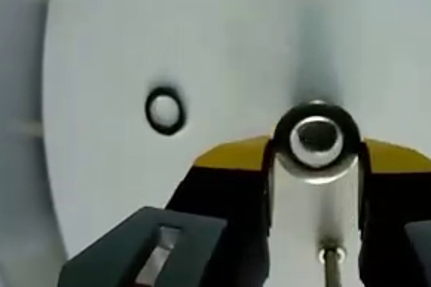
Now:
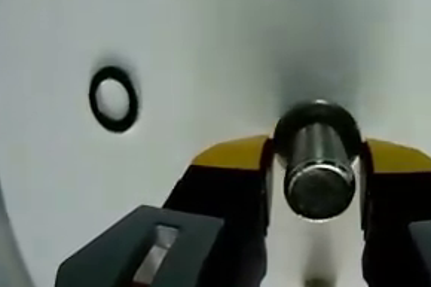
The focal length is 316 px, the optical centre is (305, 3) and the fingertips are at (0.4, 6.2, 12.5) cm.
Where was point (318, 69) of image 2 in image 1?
[319, 77]
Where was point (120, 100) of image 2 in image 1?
[171, 111]
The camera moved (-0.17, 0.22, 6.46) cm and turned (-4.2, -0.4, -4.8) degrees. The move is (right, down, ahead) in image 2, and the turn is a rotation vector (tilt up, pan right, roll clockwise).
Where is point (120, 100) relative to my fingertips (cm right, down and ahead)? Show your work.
Same point in image 1: (171, 111)
Lens distortion: too large to triangulate
Estimated depth ≈ 13.7 cm
Right of the camera ≈ -9.5 cm
Down from the camera ≈ 5.0 cm
From the fingertips = (right, down, depth) − fingertips = (-9.5, 5.0, 13.7) − (0.4, 6.2, 12.5) = (-9.9, -1.2, 1.2) cm
If I closed now, would that point be between the fingertips? no
